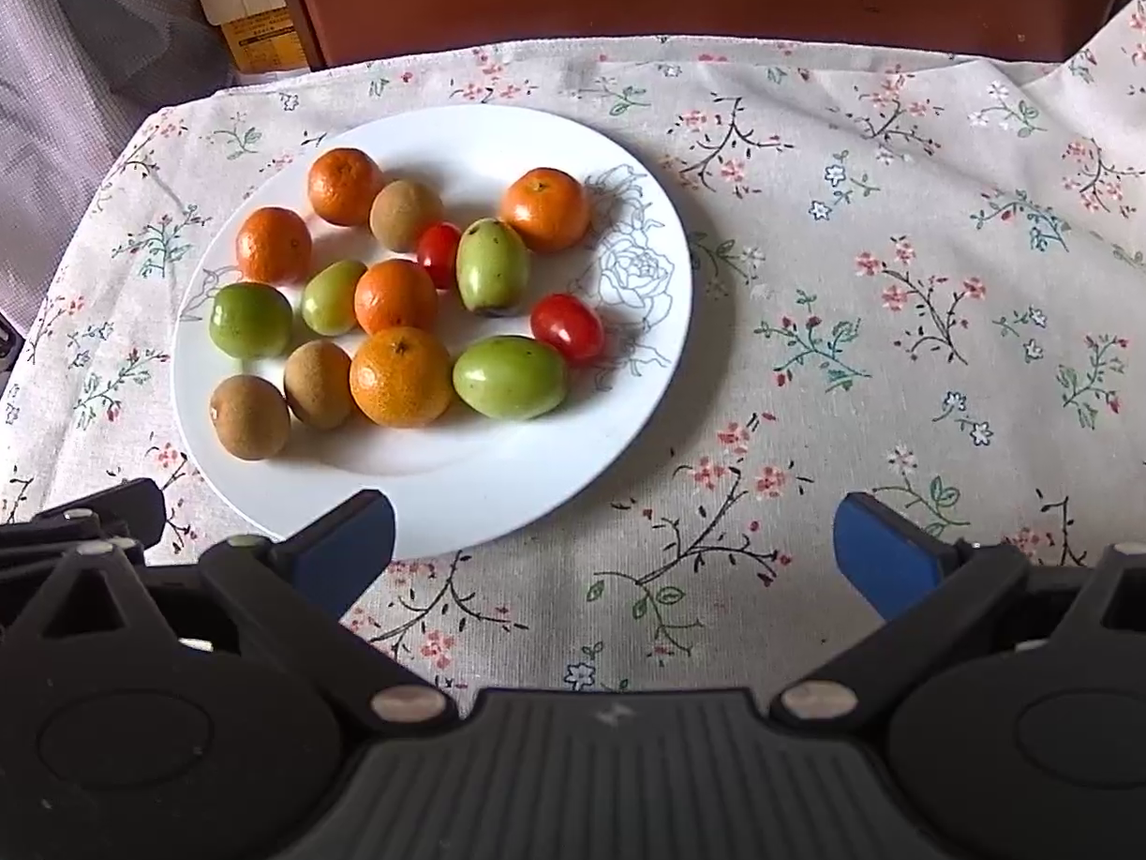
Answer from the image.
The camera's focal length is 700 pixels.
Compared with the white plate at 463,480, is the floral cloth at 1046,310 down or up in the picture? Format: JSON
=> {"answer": "up"}
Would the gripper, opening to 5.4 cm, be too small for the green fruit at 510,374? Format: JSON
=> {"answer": false}
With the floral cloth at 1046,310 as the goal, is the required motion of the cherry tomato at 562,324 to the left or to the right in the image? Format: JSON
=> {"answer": "right"}
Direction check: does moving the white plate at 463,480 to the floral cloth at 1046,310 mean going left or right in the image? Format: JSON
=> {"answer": "right"}
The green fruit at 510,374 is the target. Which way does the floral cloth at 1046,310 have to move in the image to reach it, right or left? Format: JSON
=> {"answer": "left"}
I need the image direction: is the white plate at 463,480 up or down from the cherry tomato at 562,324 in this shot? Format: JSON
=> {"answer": "down"}
